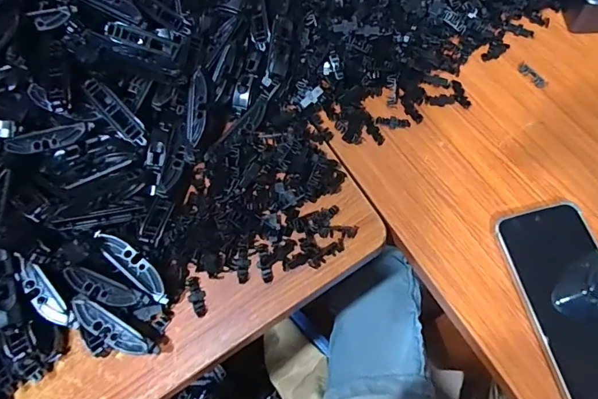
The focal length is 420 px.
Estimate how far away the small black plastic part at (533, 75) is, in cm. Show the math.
Edge pixels: (518, 64), (545, 87)
Physical span ≈ 3.9 cm
Span in pixels = √((545 - 518)² + (87 - 64)²) = 35 px
Depth = focal length × physical span / span in pixels = 420 × 3.9 / 35 = 46.8 cm
